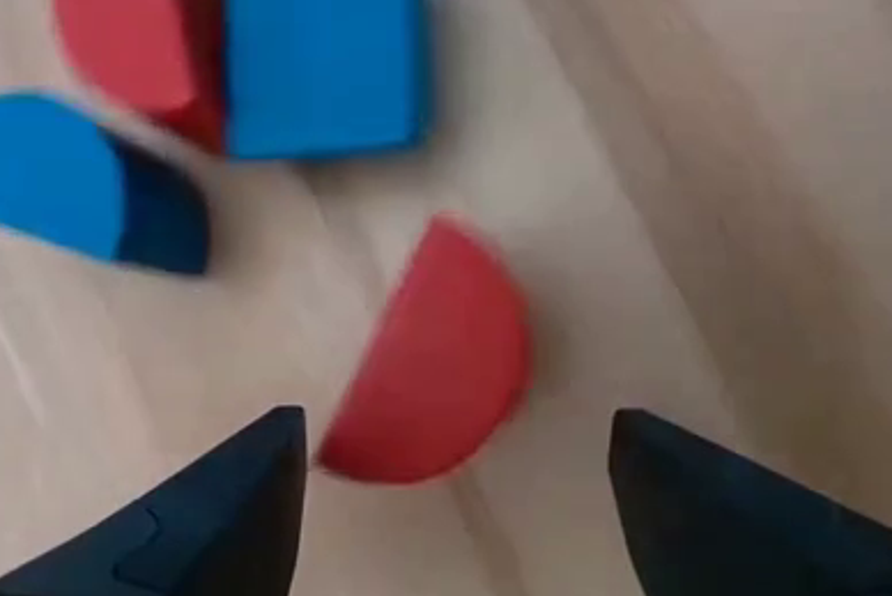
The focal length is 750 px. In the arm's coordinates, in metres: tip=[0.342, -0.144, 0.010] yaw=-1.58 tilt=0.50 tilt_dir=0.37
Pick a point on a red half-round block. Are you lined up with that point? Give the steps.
Red half-round block: pixel (428, 362)
Spot straight below the gripper: (461, 453)
Error right in the image ≈ -0.004 m
Error up in the image ≈ 0.013 m
Image right, in the arm's axes = (cos(yaw), sin(yaw)) = (cos(-1.58), sin(-1.58)) = (-0.009, -1.000)
Image up, in the arm's axes = (-sin(yaw), cos(yaw)) = (1.000, -0.009)
Move = error right · image right + error up · image up = -0.004 · (-0.009, -1.000) + 0.013 · (1.000, -0.009) = (0.013, 0.004) m
Goal = tip + move = (0.342, -0.144) + (0.013, 0.004) = (0.355, -0.140) m
Distance to move = √(0.013² + 0.004²) = 0.014 m
Lined up (within 0.02 m)? 0.014 < 0.02, so yes
